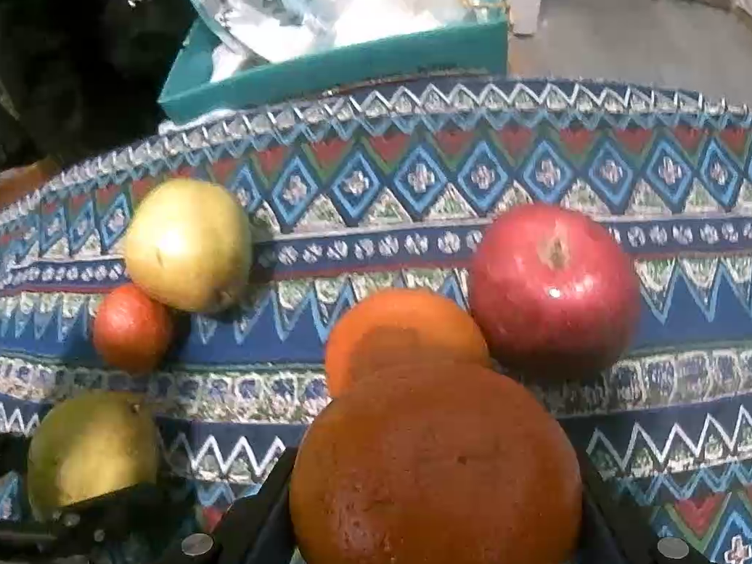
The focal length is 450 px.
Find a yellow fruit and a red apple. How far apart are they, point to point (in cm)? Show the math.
Yellow fruit: pixel (189, 234), depth ≈ 17.4 cm
Red apple: pixel (552, 282), depth ≈ 15.0 cm
Difference across the image ≈ 15.2 cm
Depth difference = 17.4 - 15.0 = 2.4 cm
Distance = sqrt(difference across the image^2 + depth difference^2) = sqrt(15.2^2 + 2.4^2) = 15.4 cm
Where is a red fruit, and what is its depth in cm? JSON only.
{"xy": [133, 325], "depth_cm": 18.2}
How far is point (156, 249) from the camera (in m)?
0.17
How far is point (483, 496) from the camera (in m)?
0.08
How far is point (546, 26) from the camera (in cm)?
91.9
